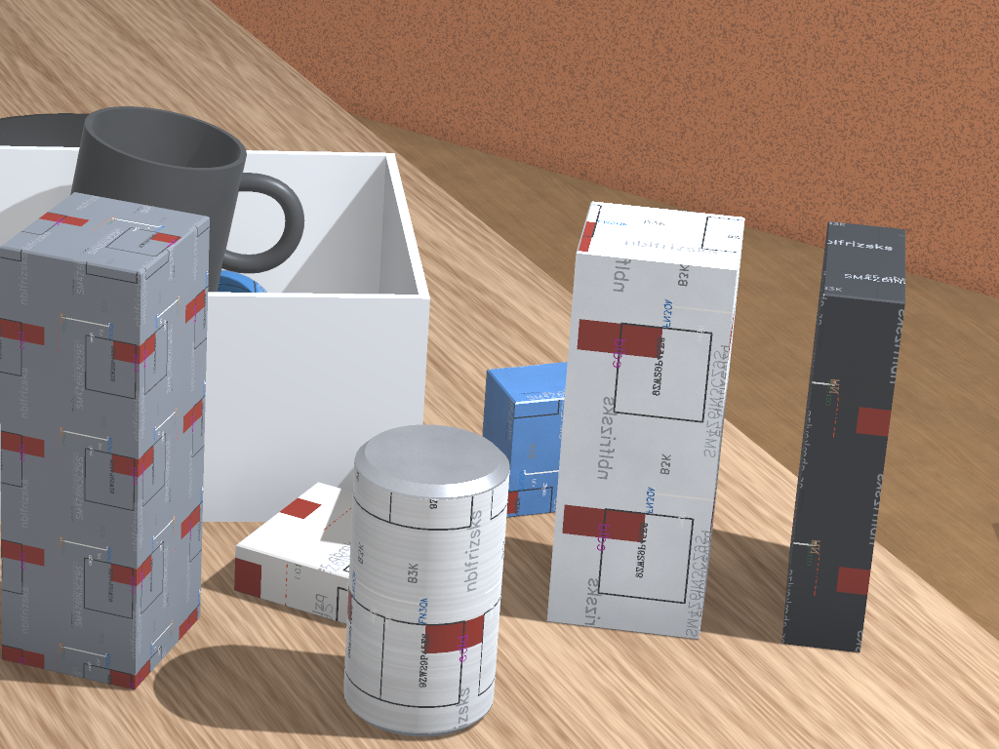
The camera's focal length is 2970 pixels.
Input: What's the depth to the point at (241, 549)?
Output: 1.38m
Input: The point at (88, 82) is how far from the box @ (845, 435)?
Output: 0.86m
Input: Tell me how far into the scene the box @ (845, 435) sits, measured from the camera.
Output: 1.33m
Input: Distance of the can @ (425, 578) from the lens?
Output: 1.25m
